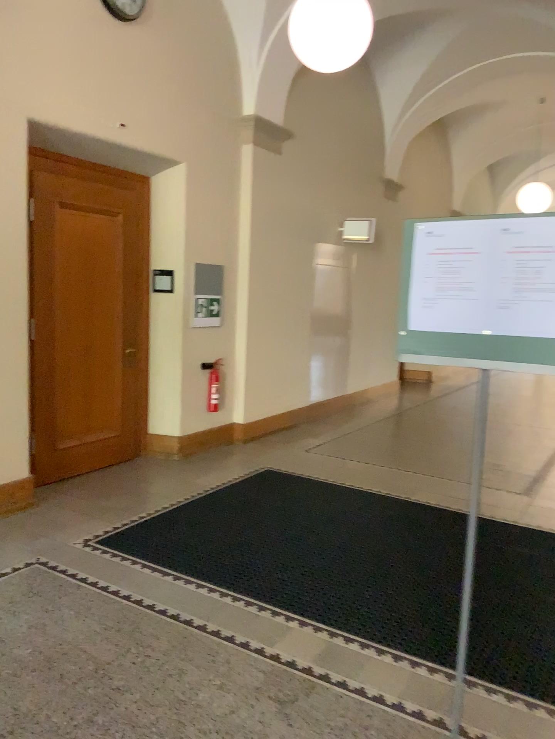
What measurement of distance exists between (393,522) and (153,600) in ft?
6.17

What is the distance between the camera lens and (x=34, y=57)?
4.01 m

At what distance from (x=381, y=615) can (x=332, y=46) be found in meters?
3.13

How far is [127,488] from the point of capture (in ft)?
15.9

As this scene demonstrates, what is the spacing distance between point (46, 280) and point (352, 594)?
305 centimetres

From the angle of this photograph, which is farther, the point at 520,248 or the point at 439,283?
the point at 439,283

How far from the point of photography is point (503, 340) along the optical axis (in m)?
1.58

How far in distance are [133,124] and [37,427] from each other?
7.90ft

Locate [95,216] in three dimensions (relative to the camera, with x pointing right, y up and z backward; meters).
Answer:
(-1.46, 1.17, -4.98)

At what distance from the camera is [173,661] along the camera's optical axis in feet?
8.70

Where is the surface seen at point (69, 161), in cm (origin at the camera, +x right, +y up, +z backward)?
(-157, 151, -468)

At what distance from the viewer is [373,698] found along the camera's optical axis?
2.47 m

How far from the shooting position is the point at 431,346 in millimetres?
1684

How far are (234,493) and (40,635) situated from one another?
2149mm

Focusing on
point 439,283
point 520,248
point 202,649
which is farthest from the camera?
point 202,649

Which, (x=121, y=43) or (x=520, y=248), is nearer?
(x=520, y=248)

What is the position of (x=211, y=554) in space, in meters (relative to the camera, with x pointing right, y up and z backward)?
(-0.39, -1.16, -3.71)

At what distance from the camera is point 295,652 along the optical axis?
2.75 metres

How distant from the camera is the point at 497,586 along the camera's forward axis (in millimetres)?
3467

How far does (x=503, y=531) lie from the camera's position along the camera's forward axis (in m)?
4.34

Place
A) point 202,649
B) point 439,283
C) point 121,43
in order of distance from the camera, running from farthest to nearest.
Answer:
point 121,43 > point 202,649 > point 439,283

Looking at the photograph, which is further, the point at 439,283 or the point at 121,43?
the point at 121,43

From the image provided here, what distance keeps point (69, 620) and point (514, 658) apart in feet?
6.76
